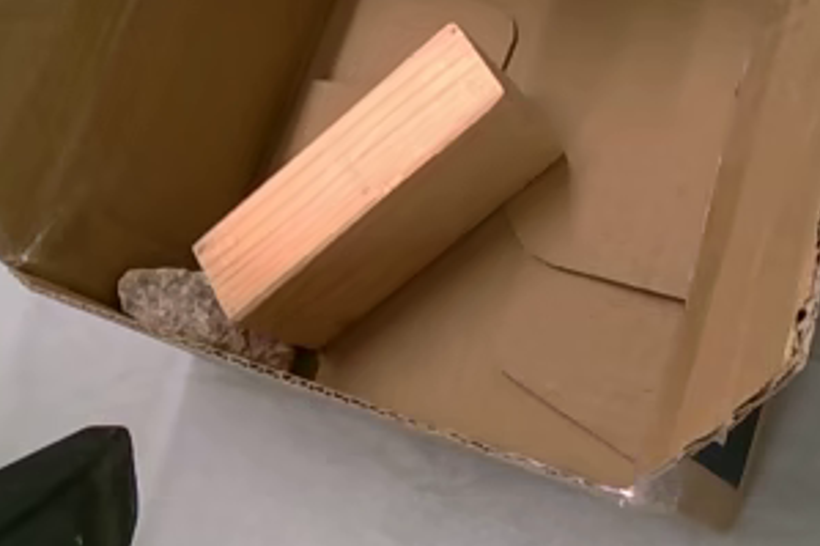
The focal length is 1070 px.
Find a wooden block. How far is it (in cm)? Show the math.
Position in the image: (442, 141)
Opposite edges: (233, 319), (509, 85)
Size in the image = √((509 - 233)² + (319 - 85)²) = 362 px
Physical size ≈ 12.2 cm
Depth = focal length × physical size / size in the image = 1070 × 12.2 / 362 = 36.1 cm
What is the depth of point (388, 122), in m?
0.355
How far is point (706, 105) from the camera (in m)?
0.374
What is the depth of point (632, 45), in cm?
39.5
